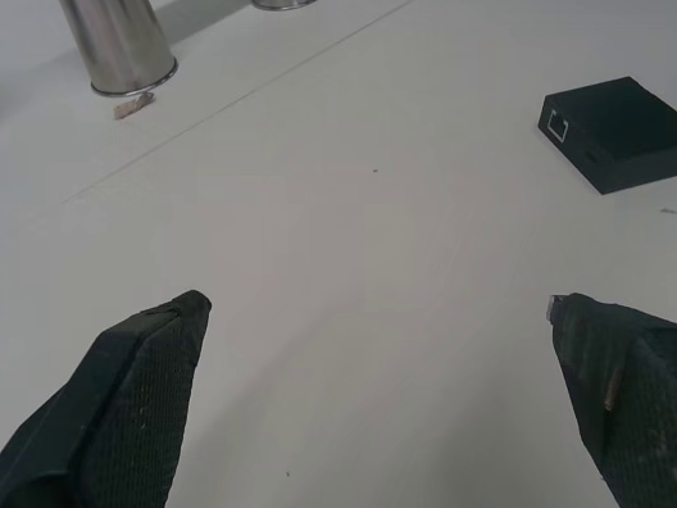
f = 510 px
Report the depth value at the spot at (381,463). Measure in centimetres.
Approximately 14.2 cm.
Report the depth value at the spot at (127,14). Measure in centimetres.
Approximately 31.3 cm.
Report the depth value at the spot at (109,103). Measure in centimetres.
Approximately 33.2 cm.
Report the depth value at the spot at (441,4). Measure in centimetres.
Approximately 36.8 cm.
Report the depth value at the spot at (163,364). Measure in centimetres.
Approximately 7.8 cm.
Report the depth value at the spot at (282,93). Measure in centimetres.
Approximately 31.2 cm.
